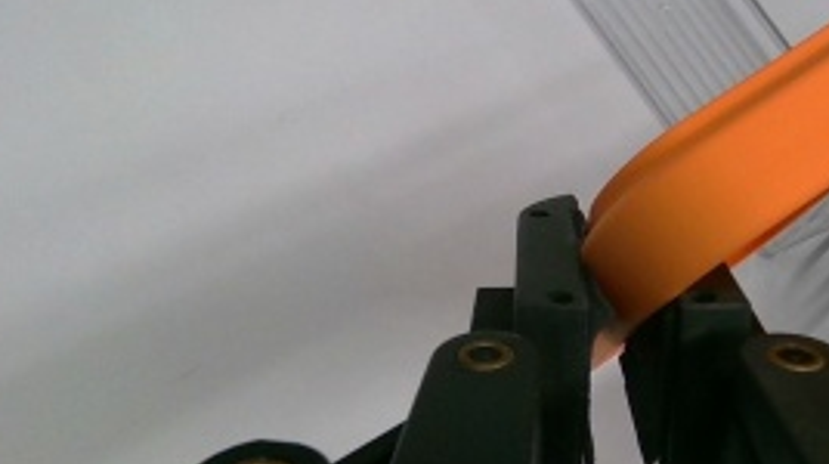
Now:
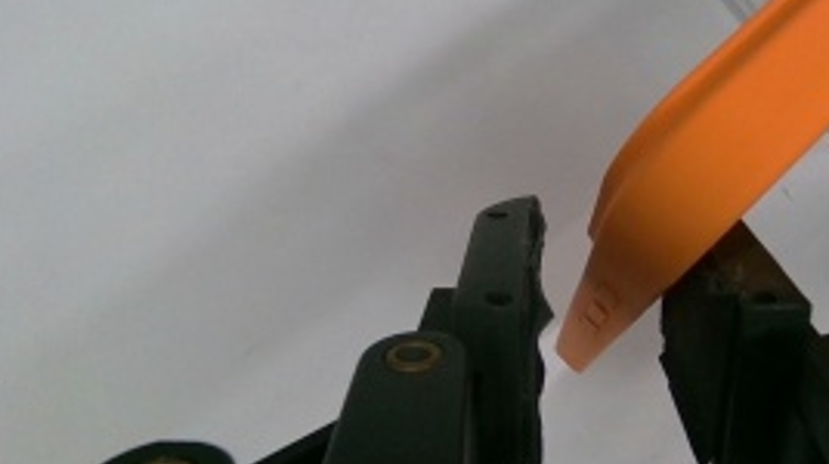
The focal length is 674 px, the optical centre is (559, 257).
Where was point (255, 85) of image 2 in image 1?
[235, 110]
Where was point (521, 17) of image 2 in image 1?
[494, 101]
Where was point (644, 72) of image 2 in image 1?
[598, 166]
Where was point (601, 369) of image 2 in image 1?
hidden
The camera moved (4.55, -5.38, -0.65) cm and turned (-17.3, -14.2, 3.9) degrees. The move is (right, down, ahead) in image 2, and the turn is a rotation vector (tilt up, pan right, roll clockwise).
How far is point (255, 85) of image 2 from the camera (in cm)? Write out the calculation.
Same point in image 1: (235, 110)
Lens distortion: small
With the camera's turn undone = (235, 110) rotated by (17.3, 14.2, -3.9) degrees = (383, -83)
Shift in y = -83 - 85 = -168 px
Pixels from centre = -83 - 257 = -340 px
Depth = (focal length · move down - pixels from centre · move ahead) / shift = (674 · (-5.38) - (-340) · (-0.65)) / (-168) = (-3626.12 - 221) / (-168) = -3847.12 / (-168) = 22.9 cm
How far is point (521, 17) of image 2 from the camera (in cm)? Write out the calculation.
Same point in image 1: (494, 101)
Lens distortion: small
With the camera's turn undone = (494, 101) rotated by (17.3, 14.2, -3.9) degrees = (646, -140)
Shift in y = -140 - 17 = -157 px
Pixels from centre = -140 - 257 = -397 px
Depth = (focal length · move down - pixels from centre · move ahead) / shift = (674 · (-5.38) - (-397) · (-0.65)) / (-157) = (-3626.12 - 258.05) / (-157) = -3884.17 / (-157) = 24.7 cm
